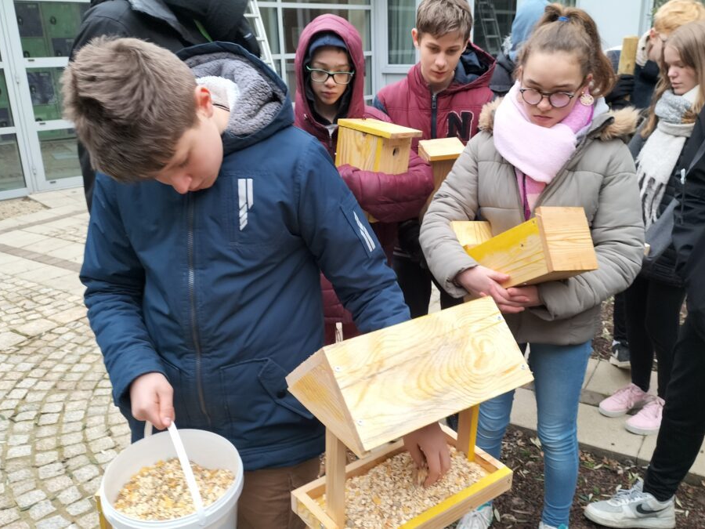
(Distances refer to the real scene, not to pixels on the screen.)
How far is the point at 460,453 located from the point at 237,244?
835 mm

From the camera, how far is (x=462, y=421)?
63.6 inches

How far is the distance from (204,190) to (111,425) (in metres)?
2.57

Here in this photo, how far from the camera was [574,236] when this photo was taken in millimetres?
1755

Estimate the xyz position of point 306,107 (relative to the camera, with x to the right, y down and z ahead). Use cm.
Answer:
(-21, -71, 273)

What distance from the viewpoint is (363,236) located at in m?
1.62

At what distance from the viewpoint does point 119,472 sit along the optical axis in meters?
1.49

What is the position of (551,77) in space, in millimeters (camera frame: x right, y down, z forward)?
(683, -641, 2053)

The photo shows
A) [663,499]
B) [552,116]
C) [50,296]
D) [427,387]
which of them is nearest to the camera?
[427,387]

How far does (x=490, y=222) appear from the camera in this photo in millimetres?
2282

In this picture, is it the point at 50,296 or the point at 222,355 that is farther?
the point at 50,296

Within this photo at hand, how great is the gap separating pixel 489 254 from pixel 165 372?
3.52 ft

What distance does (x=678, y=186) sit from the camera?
2.69 metres

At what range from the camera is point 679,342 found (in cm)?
237

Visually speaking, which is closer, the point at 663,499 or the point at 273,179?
the point at 273,179

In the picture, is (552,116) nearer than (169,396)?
No

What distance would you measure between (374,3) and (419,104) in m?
9.28

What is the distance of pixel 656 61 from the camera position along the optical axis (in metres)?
3.57

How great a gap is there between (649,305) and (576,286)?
1356 mm

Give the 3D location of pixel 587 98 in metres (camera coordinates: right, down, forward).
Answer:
(0.84, -0.59, 2.14)

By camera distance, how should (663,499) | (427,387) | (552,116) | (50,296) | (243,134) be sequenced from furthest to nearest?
(50,296) → (663,499) → (552,116) → (243,134) → (427,387)

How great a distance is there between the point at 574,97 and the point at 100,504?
6.29 feet

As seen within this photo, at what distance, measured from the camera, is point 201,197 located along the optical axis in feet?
5.07
